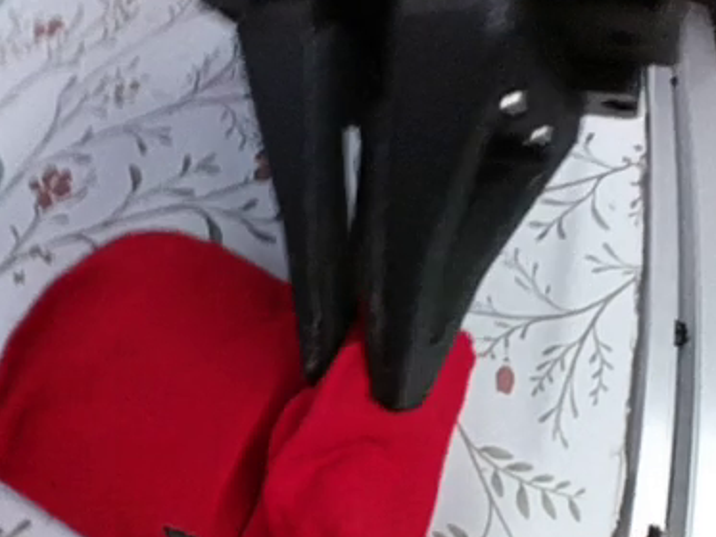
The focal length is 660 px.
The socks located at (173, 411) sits 0.14 m from the camera.
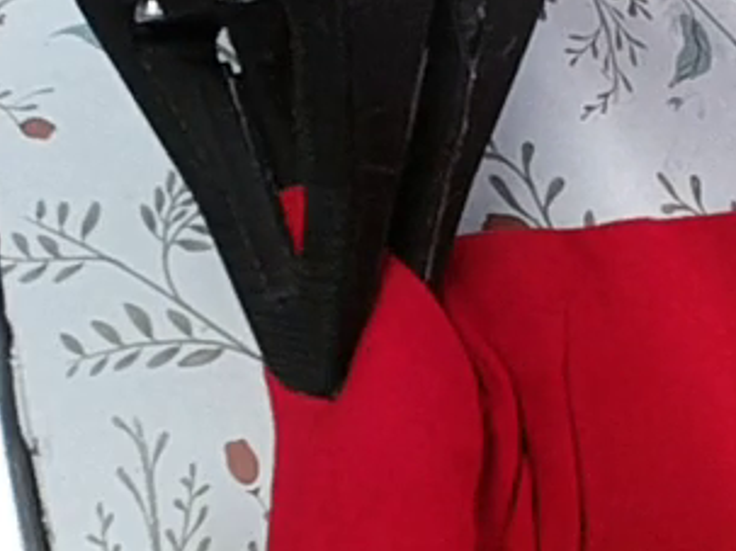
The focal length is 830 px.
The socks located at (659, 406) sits 0.15 m from the camera.
